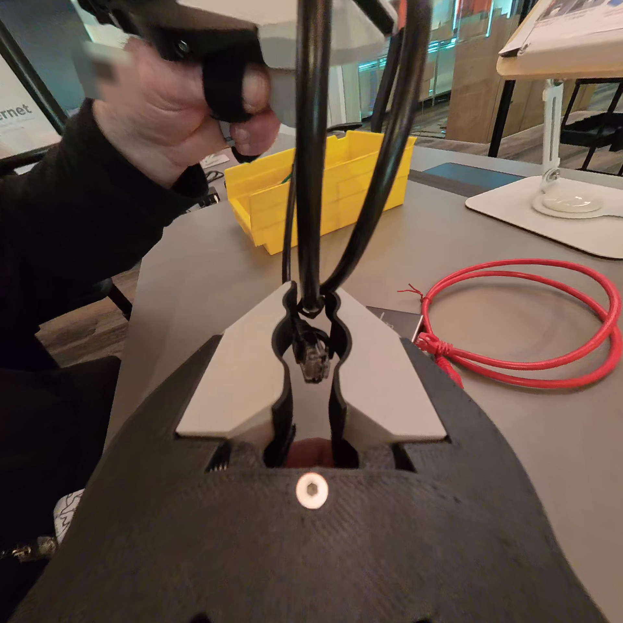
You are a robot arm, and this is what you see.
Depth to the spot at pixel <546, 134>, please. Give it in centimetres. 36.5 centimetres
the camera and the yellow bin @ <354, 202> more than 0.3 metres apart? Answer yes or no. yes
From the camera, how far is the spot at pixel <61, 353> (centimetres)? 155.1 centimetres
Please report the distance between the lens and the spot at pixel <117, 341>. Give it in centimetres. 154.2 centimetres
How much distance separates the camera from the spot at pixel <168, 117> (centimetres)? 16.8 centimetres
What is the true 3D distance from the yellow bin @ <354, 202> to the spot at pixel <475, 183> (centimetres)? 25.0 centimetres
